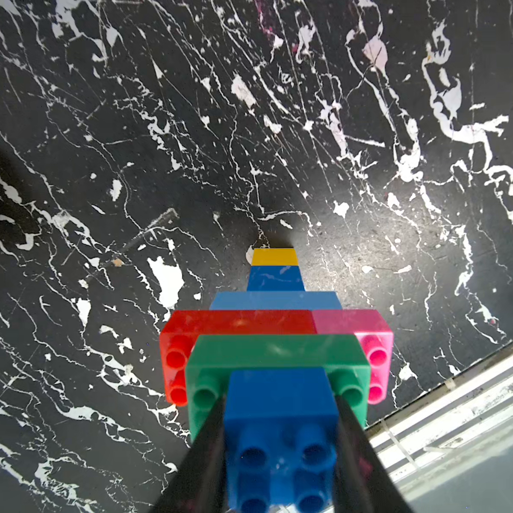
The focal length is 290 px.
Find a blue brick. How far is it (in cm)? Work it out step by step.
Pixel: (275, 300)
Endpoints: (213, 300), (338, 300)
Size in pixels = 338 − 213 = 125 px
Actual size ≈ 6.0 cm
Depth = focal length × actual size / size in pixels = 290 × 6.0 / 125 = 13.9 cm
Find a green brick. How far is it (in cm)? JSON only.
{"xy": [223, 353], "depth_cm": 9.9}
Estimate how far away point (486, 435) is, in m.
0.281
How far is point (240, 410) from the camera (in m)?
0.079
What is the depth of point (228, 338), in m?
0.106
